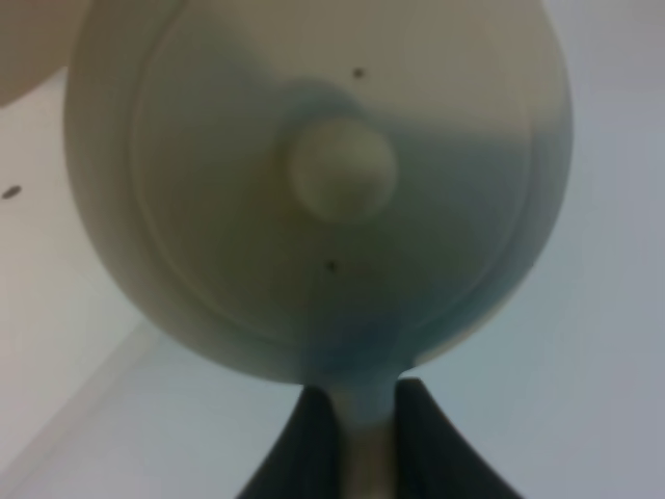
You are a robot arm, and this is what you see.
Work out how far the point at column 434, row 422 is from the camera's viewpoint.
That's 9.9 cm.

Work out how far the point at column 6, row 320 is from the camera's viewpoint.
That's 28.9 cm.

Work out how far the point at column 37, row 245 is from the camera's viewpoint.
That's 26.2 cm.

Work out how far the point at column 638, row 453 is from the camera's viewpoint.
That's 37.3 cm.

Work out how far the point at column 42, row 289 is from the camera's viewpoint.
That's 28.9 cm.

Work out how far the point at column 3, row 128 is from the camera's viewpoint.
That's 20.1 cm.

